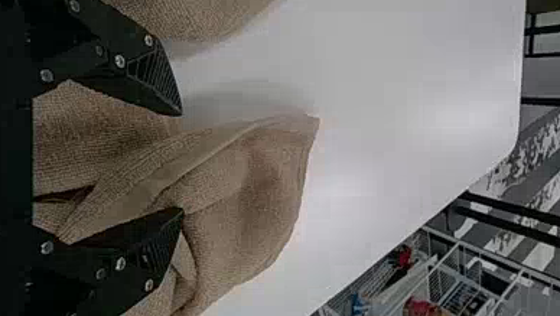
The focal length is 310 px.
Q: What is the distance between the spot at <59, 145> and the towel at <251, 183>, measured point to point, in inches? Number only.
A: 5.3
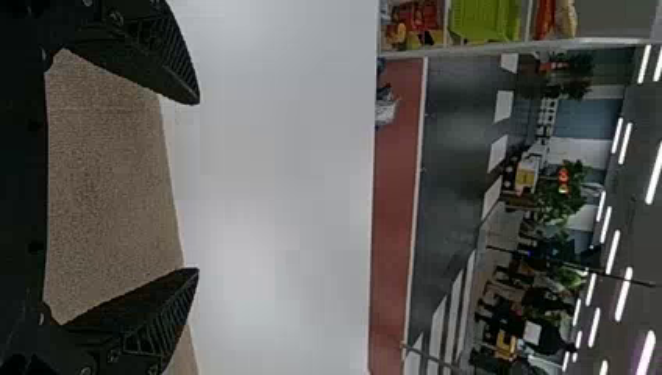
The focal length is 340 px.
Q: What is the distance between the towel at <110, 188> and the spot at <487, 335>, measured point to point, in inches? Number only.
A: 321.1
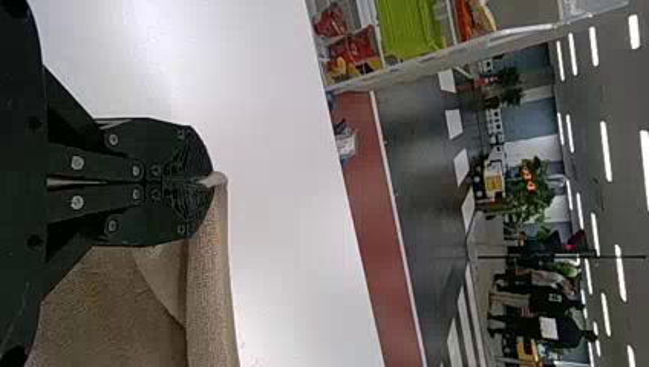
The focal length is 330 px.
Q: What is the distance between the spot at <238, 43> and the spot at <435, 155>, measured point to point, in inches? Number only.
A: 190.4
